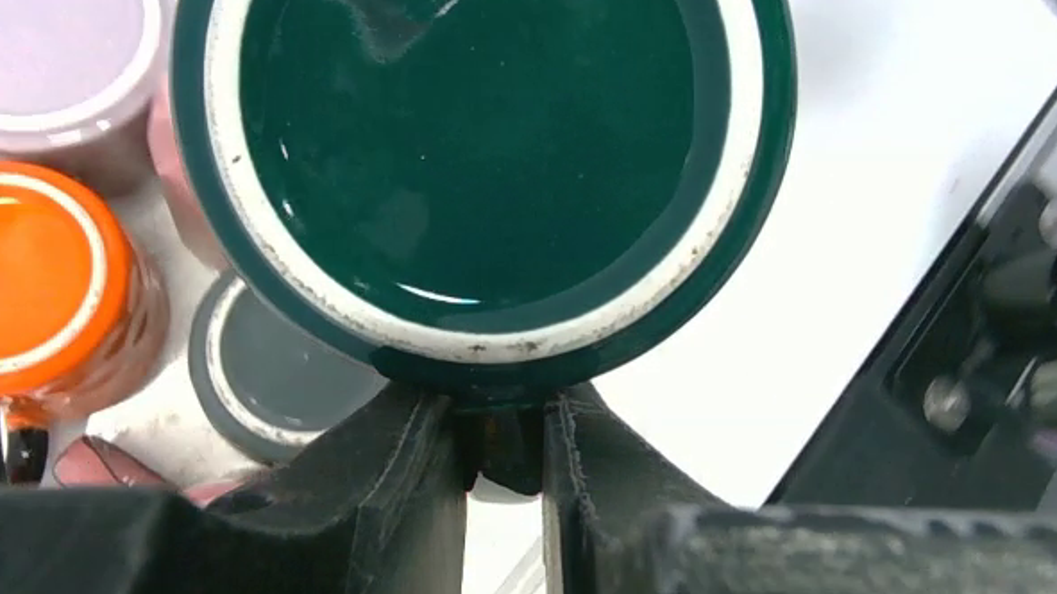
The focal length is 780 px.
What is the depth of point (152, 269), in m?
0.324
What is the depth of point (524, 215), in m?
0.101
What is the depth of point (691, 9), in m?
0.095
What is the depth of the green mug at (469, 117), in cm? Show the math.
Real span ≈ 7.4 cm
Endpoints: (177, 117), (794, 117)
Span in pixels = 794 - 177 = 617 px
Distance from the camera = focal length · real span / span in pixels = 780 · 7.4 / 617 = 9.4 cm
